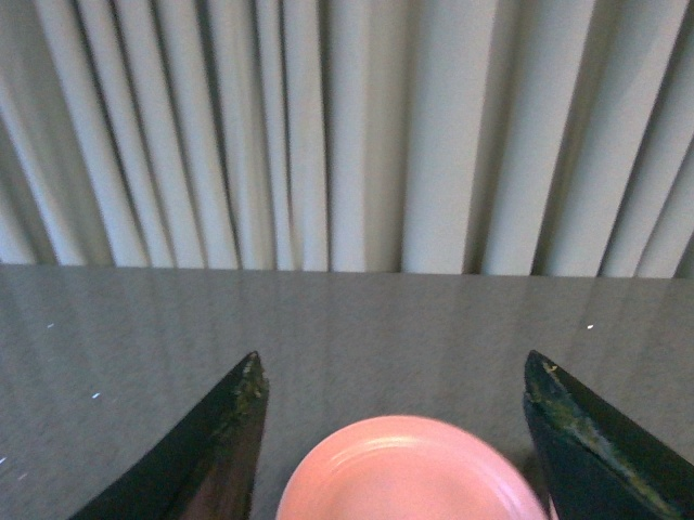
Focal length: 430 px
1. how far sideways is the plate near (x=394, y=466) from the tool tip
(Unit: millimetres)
Right: 31 millimetres.
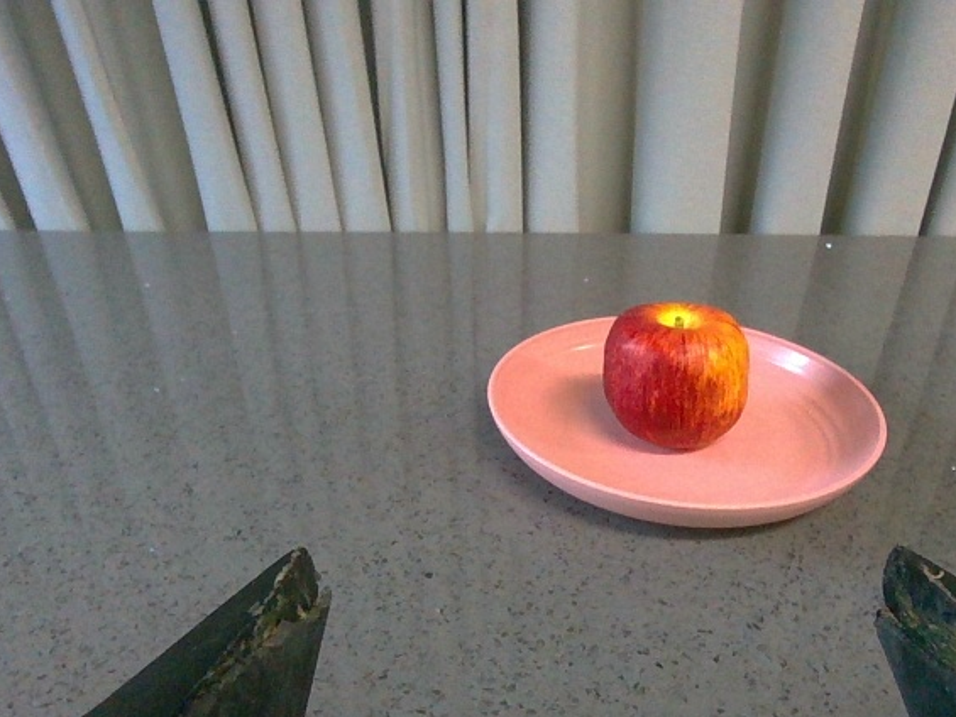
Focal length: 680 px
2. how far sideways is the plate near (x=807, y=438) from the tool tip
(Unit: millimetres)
Right: 132 millimetres.
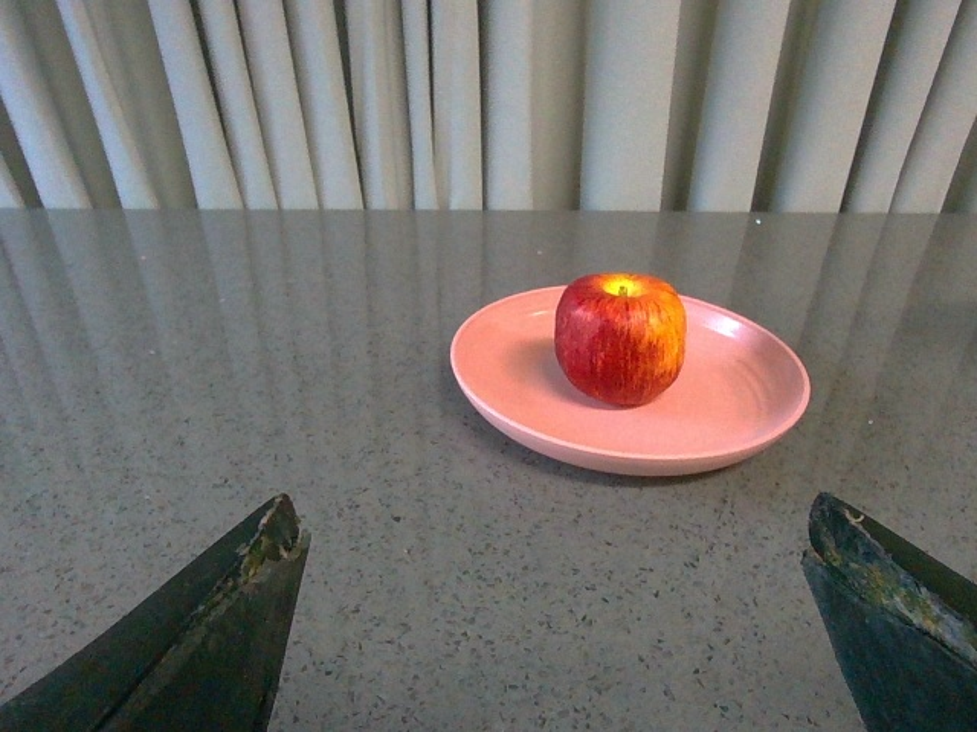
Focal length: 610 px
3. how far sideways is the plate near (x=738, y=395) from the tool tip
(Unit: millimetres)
Right: 130 millimetres.
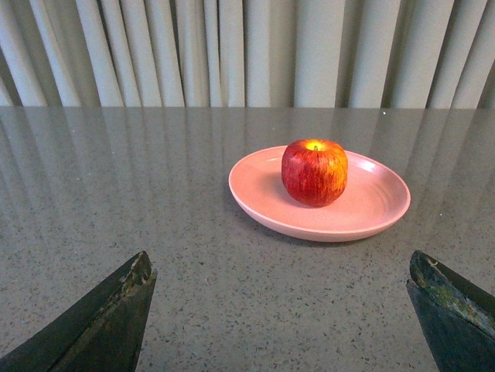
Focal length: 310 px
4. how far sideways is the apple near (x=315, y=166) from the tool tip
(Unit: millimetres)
Right: 56 millimetres.
